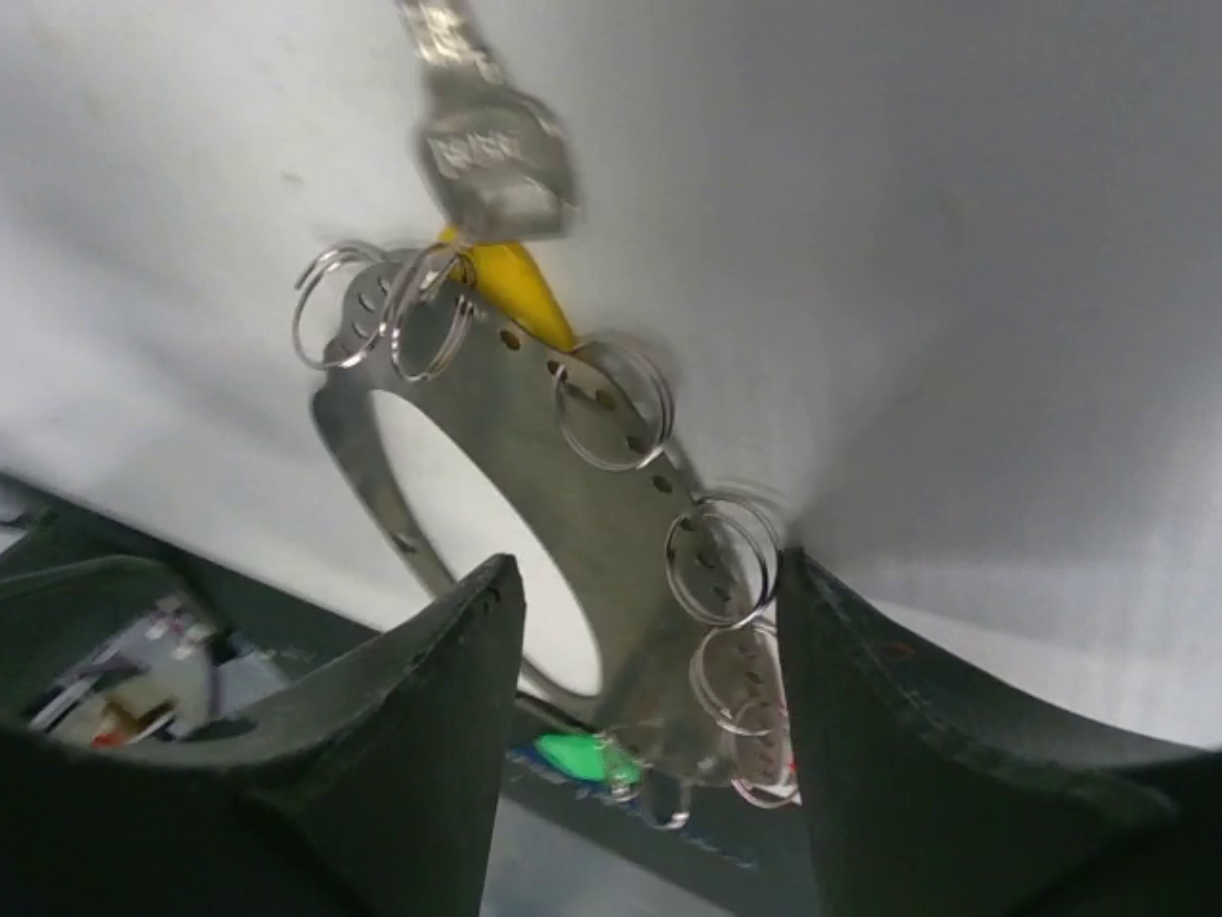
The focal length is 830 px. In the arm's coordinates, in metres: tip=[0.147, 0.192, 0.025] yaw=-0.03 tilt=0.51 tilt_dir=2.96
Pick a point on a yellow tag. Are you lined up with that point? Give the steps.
Yellow tag: pixel (512, 287)
Where the gripper would land: (675, 528)
Error right in the image ≈ -0.029 m
Error up in the image ≈ 0.044 m
Image right, in the arm's axes = (cos(yaw), sin(yaw)) = (cos(-0.03), sin(-0.03)) = (1.000, -0.030)
Image up, in the arm's axes = (-sin(yaw), cos(yaw)) = (0.030, 1.000)
Move = error right × image right + error up × image up = -0.029 × (1.000, -0.030) + 0.044 × (0.030, 1.000) = (-0.028, 0.045) m
Target = tip + move = (0.147, 0.192) + (-0.028, 0.045) = (0.119, 0.237) m
Length of the move = √((-0.028)² + 0.045²) = 0.053 m
Lined up (within 0.02 m)? 0.053 ≥ 0.02, so no
